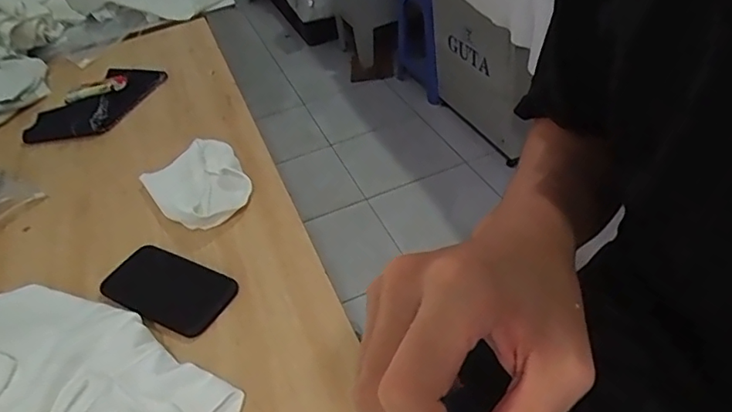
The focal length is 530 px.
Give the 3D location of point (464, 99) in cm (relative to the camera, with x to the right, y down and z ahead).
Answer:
(36.8, -39.9, 199.3)

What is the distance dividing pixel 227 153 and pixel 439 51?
1.523 meters

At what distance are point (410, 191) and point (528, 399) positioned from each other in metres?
1.769

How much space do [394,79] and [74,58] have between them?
1.668 m

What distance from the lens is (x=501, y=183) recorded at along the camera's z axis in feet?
6.215

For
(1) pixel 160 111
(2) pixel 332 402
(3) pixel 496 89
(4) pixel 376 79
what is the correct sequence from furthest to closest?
(4) pixel 376 79 > (3) pixel 496 89 > (1) pixel 160 111 > (2) pixel 332 402

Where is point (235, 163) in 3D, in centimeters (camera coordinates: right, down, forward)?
(-18.2, -5.9, 74.3)

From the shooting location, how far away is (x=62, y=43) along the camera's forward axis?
1157mm

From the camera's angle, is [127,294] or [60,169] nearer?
[127,294]

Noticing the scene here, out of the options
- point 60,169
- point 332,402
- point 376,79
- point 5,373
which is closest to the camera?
point 332,402

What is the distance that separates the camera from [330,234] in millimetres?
1815

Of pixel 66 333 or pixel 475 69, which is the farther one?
pixel 475 69

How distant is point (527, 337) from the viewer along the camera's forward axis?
0.221 m

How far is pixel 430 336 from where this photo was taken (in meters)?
0.200

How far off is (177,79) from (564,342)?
3.185ft

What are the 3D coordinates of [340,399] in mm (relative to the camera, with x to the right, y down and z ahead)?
(-21, 165, 455)

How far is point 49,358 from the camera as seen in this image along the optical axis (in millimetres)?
511

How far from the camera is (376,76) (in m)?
2.641

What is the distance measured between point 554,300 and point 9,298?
0.610 meters

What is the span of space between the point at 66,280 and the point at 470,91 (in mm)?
1556

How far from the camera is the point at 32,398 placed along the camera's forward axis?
0.481 metres

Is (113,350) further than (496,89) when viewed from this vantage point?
No

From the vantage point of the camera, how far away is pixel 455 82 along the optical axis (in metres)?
2.038
